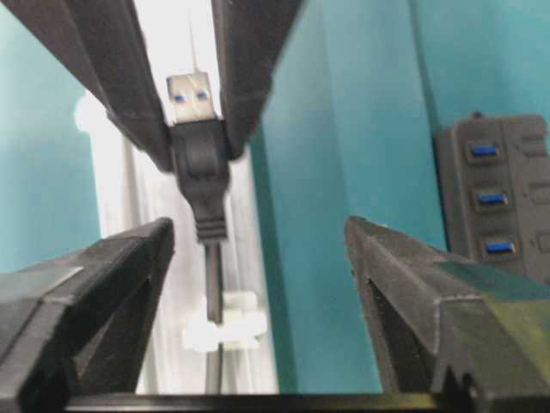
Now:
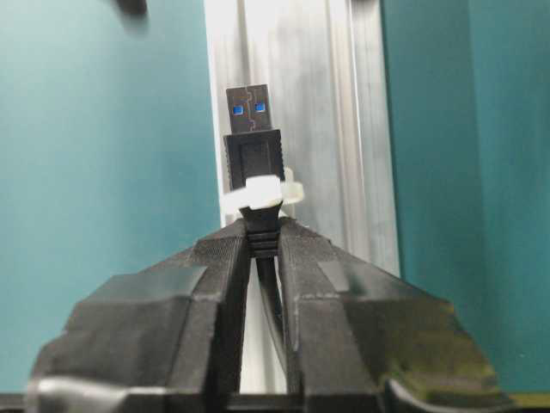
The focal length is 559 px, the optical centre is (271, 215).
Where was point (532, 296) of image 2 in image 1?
[379, 140]
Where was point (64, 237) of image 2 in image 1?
out of view
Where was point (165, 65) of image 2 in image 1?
out of view
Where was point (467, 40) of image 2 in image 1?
out of view
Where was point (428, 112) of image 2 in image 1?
out of view
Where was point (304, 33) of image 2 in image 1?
out of view
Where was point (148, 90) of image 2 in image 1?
out of view
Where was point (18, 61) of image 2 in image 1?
out of view
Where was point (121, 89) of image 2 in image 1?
out of view
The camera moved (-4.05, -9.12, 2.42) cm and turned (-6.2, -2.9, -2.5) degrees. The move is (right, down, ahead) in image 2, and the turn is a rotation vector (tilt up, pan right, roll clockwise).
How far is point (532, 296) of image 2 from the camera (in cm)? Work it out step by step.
Same point in image 1: (379, 140)
Lens distortion: small
With the camera's turn undone = (379, 140) rotated by (6.2, 2.9, 2.5) degrees = (416, 82)
Shift in y = 82 − 296 = -214 px
Pixels from centre = 82 − 215 = -133 px
Depth = (focal length × move down − pixels from centre × move ahead) ÷ shift = (559 × (-9.12) − (-133) × 2.42) ÷ (-214) = (-5098.08 − (-321.86)) ÷ (-214) = -4776.22 ÷ (-214) = 22.3 cm
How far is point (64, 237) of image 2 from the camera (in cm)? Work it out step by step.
Same point in image 1: out of view, so can't triangulate
Depth by eye ≈ 21.2 cm
